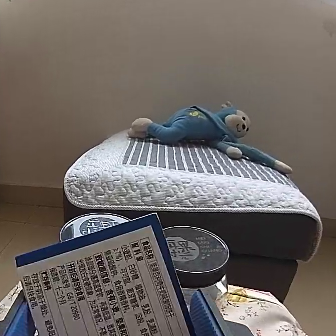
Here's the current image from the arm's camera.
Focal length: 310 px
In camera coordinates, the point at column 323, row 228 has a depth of 1304 mm.
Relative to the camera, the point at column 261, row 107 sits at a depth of 1171 mm.
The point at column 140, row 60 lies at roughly 1117 mm from the camera.
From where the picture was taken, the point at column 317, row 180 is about 1256 mm away.
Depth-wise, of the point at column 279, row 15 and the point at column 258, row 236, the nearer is the point at column 258, row 236.
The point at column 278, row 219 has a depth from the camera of 598 mm.
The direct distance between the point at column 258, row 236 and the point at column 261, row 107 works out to 695 mm.
